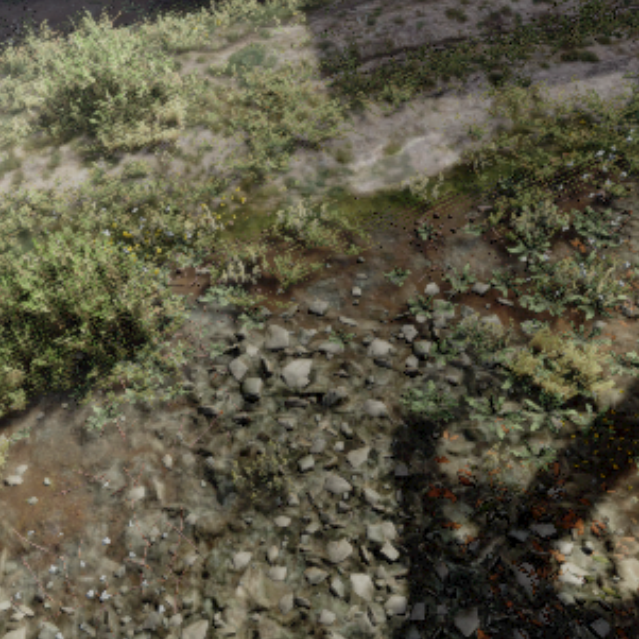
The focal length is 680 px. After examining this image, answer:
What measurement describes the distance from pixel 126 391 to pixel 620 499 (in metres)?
3.86

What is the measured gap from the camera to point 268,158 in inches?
291

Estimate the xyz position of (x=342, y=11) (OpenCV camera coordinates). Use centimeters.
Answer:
(22, -396, 920)

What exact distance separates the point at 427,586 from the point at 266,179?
443cm

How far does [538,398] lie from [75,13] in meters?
9.07

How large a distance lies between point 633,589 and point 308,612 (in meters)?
2.05

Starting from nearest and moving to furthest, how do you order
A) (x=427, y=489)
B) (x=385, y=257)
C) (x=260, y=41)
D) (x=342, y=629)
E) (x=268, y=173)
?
(x=342, y=629) < (x=427, y=489) < (x=385, y=257) < (x=268, y=173) < (x=260, y=41)

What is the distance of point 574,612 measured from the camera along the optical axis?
446cm

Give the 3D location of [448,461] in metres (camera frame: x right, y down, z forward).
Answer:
(0.91, 1.06, 5.15)

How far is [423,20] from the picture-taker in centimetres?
887

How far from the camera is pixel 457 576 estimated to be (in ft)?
15.3

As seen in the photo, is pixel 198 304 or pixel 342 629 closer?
pixel 342 629

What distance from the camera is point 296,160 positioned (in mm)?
7384

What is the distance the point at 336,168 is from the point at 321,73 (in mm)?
1794

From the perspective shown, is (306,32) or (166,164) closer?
(166,164)

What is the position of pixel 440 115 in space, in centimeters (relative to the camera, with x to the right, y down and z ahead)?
(121, -213, 760)

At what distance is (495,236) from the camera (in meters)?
6.60

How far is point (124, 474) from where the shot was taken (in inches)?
207

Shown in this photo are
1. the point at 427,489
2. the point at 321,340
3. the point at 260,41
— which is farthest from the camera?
the point at 260,41

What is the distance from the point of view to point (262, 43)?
8962 millimetres

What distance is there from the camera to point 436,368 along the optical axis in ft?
18.8

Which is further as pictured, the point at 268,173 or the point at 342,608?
the point at 268,173

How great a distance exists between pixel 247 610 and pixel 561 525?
86.9 inches
